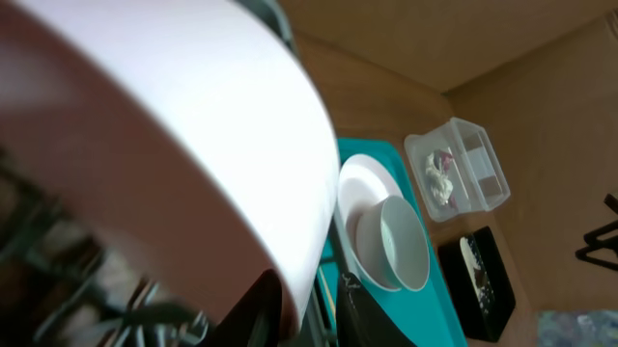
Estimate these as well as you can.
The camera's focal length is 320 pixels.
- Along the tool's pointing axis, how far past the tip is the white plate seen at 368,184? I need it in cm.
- about 34.1cm
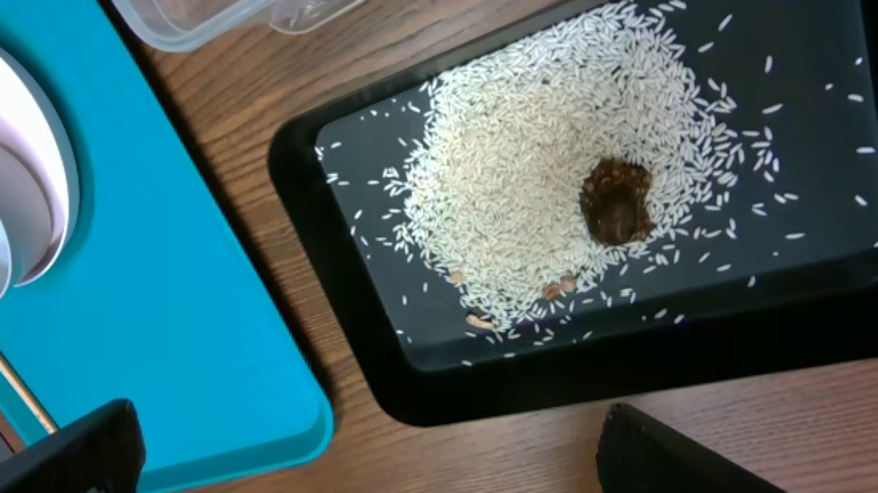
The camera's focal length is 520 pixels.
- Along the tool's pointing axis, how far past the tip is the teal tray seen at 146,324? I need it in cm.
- about 24.7cm
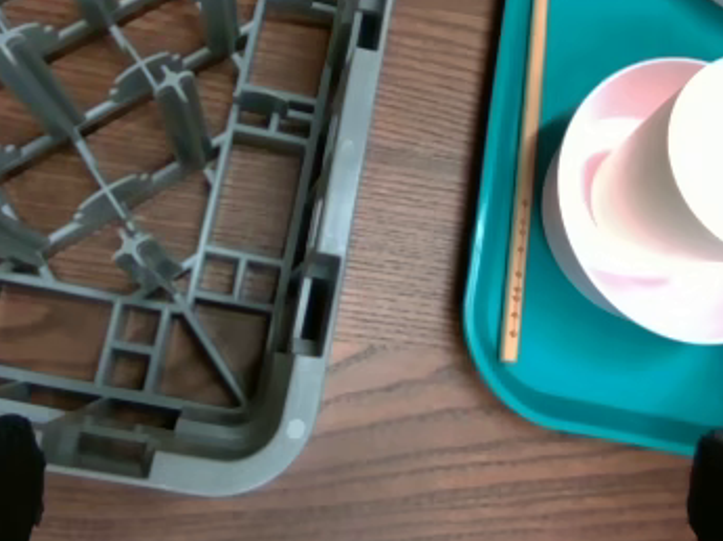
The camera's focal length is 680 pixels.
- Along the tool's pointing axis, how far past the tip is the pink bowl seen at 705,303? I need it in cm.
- about 16.8cm
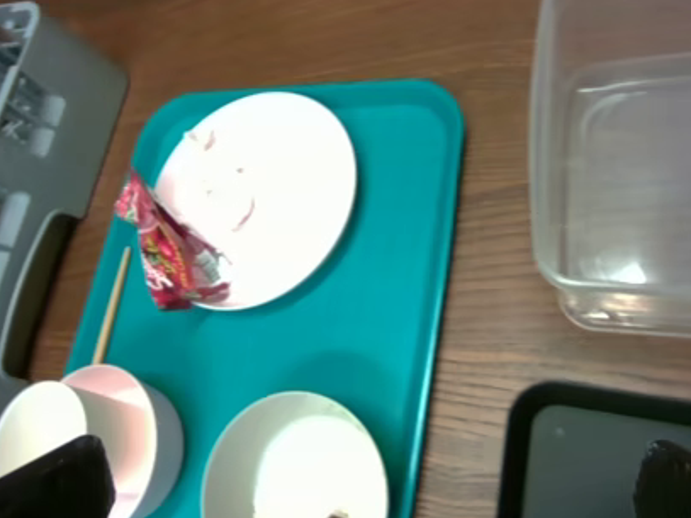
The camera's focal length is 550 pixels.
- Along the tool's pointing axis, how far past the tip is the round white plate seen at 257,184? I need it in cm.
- about 37.0cm
